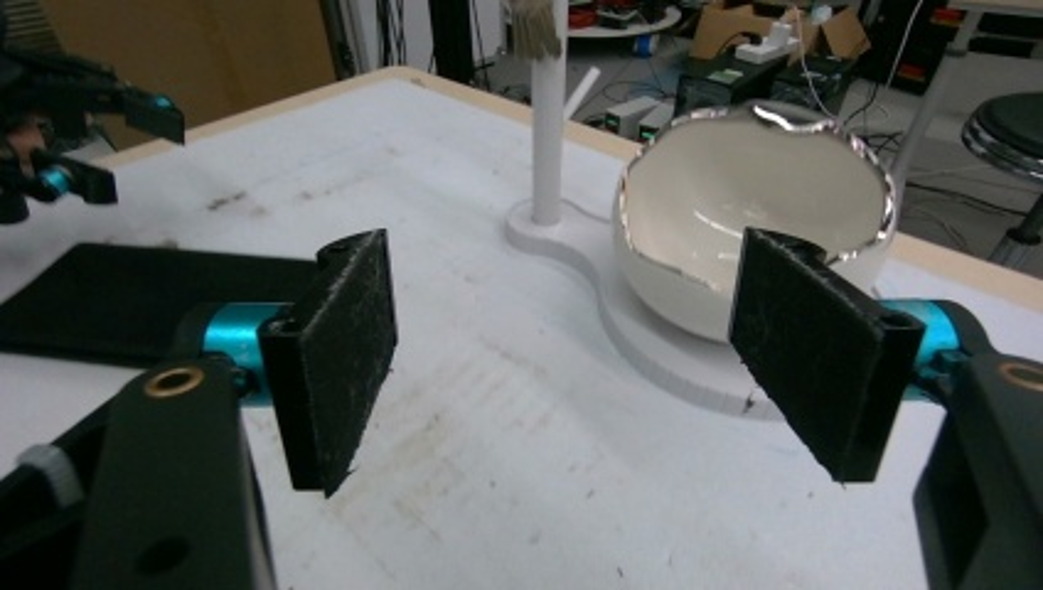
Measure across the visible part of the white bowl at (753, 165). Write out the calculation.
True span ≈ 13.0 cm
Opposite edges: (617, 258), (880, 167)
Apparent span = √((880 − 617)² + (258 − 167)²) = 278 px
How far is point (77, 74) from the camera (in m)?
0.35
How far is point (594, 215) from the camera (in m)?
0.39
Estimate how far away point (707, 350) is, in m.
0.28
